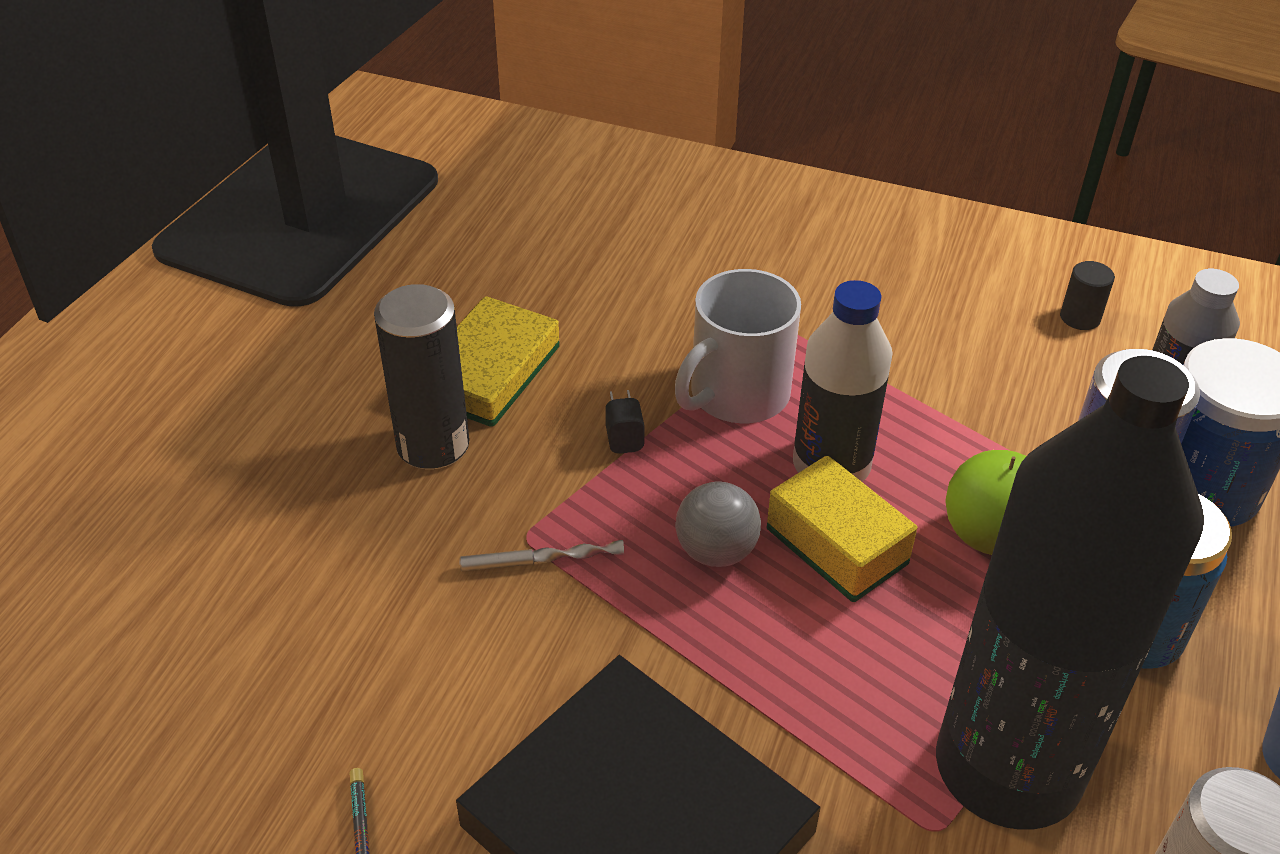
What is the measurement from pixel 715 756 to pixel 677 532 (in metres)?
0.17

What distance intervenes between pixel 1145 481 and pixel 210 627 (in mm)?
582

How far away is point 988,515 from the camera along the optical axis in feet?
2.90

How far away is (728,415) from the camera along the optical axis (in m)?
1.01

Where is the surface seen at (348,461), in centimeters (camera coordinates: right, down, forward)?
(-21.1, 2.5, 98.4)

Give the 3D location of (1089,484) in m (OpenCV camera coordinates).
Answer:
(0.202, 0.026, 0.612)

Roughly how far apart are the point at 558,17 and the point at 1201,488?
2.11m

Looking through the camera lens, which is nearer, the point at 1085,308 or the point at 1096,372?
the point at 1096,372

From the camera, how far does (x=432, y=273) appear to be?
3.740 feet

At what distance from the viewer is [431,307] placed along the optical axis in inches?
35.42

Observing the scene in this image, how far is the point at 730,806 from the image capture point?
0.76m

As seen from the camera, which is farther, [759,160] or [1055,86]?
[1055,86]

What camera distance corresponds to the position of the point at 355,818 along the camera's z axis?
77.4 cm

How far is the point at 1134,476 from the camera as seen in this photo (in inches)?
23.71

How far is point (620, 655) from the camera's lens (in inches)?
32.60

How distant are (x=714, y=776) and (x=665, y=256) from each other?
1.707 ft

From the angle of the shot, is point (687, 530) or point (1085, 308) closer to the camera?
point (687, 530)

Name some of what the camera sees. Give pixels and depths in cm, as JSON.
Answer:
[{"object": "sponge", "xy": [501, 355], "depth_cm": 102.6}, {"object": "bottle", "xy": [844, 383], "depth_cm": 89.4}]
